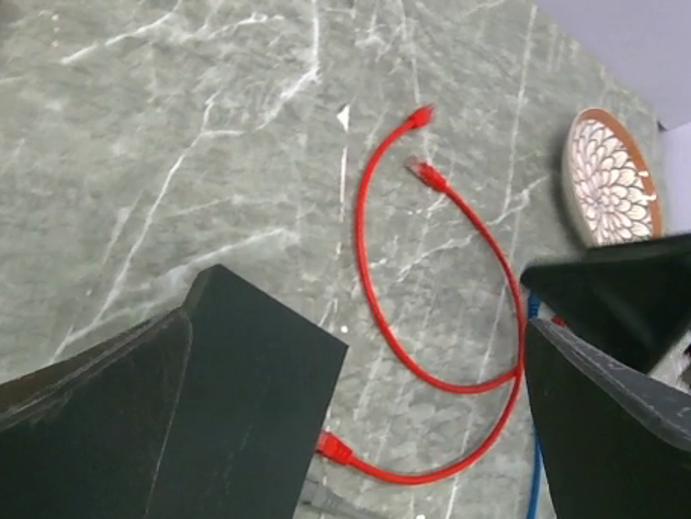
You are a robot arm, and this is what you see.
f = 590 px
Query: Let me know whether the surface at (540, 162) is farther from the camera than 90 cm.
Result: no
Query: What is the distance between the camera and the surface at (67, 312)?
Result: 29.8 cm from the camera.
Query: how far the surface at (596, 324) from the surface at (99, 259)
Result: Around 25.1 cm, point to point.
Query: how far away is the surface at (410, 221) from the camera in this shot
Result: Estimated at 47.1 cm.
